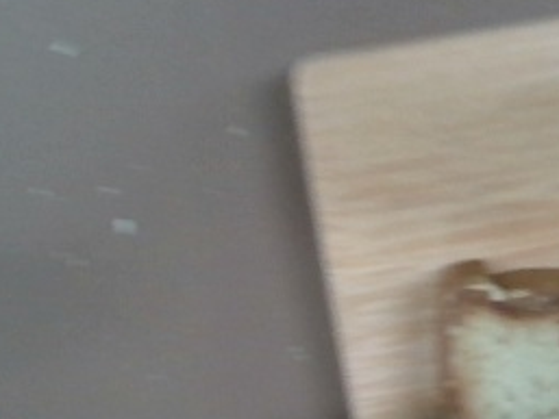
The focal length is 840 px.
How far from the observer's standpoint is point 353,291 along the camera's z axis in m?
0.214

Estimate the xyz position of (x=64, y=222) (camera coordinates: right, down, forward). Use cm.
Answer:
(-5.5, 0.4, 22.6)

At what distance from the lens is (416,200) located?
0.686 feet

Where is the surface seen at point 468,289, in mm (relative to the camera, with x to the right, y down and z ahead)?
(46, 19, 200)

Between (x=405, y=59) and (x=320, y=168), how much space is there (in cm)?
3.2

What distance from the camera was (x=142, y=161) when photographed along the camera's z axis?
22.2 centimetres

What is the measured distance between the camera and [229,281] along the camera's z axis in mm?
227

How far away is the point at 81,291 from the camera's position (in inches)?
9.02

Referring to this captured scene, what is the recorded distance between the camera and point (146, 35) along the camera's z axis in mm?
216

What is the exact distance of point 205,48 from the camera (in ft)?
0.707

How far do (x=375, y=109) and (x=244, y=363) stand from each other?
0.258 feet

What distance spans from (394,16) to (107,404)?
129mm

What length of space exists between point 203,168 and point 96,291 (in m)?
0.044

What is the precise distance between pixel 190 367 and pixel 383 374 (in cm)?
5.4

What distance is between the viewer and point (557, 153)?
0.205 metres

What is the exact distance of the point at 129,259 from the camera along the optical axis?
22.7 cm

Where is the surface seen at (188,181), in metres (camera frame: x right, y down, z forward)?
(-0.023, -0.007, 0.222)

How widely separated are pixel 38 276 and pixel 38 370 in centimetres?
2.7
